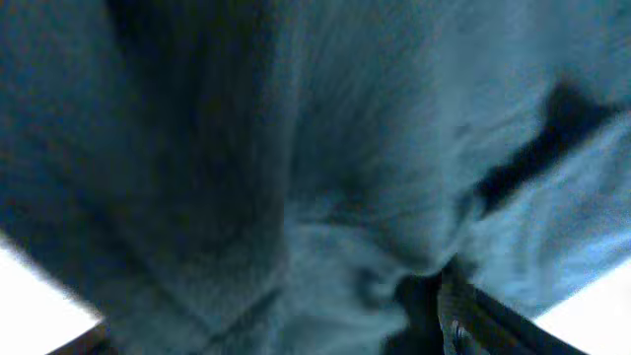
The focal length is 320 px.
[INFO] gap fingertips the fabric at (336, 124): 0.05 m
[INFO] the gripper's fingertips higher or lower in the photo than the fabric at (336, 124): lower
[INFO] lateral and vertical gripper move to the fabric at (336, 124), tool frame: right by 0.01 m, then up by 0.04 m
